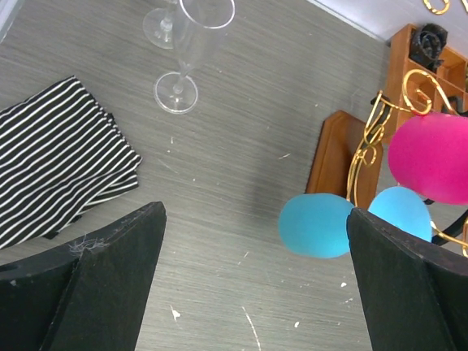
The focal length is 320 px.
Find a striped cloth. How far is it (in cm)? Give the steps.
Location: (67, 159)
Edges: (13, 105), (78, 216)
Size in the image = sqrt((78 - 13)^2 + (216 - 105)^2) = 129 px
True size ≈ 15.9 cm
Distance from the camera = focal length * true size / size in the image = 320 * 15.9 / 129 = 39.4 cm
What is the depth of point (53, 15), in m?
0.441
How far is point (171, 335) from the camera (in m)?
0.426
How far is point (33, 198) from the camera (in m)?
0.379
